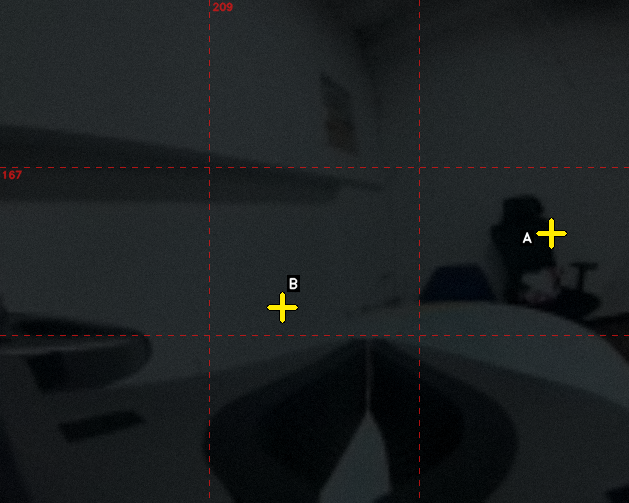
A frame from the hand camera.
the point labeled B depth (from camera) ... 1.30 m.
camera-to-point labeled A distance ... 1.34 m.
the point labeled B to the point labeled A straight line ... 1.89 m.
